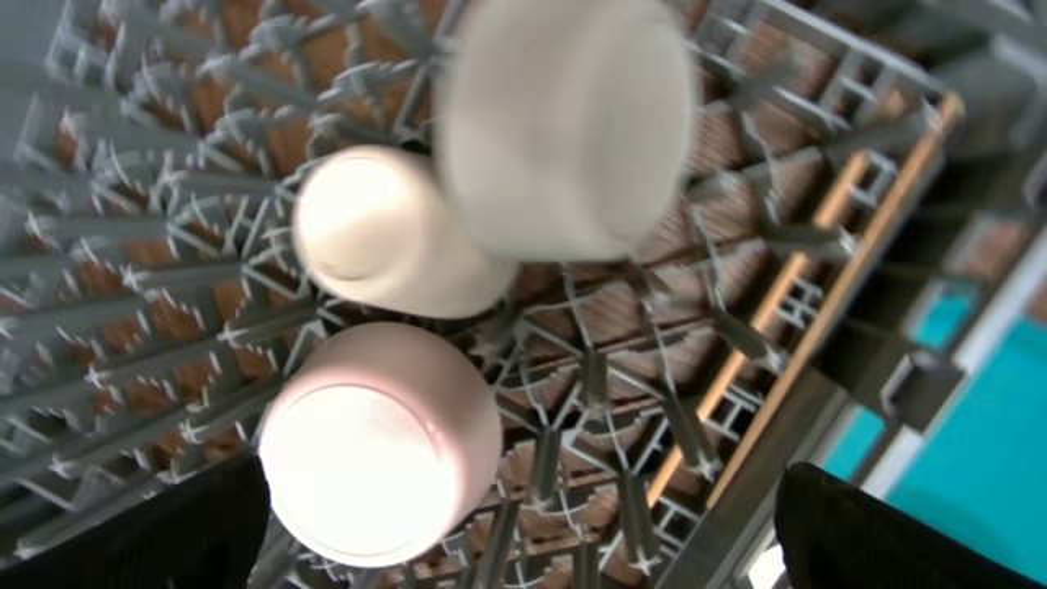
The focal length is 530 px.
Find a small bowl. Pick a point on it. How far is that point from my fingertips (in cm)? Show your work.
Where the fingertips would meet: at (520, 483), depth ≈ 9.5 cm
Small bowl: at (380, 422), depth ≈ 22.8 cm
Forward = object depth − fingertip depth = 22.8 − 9.5 = 13.3 cm
Right of the fingertips ≈ -6.1 cm
Down from the fingertips ≈ 2.1 cm
Distance = √(forward² + right² + down²) = √(13.3² + (-6.1)² + 2.1²) = 14.8 cm
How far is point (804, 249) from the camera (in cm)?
24.5
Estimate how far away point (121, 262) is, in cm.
32.5
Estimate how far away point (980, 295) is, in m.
0.20
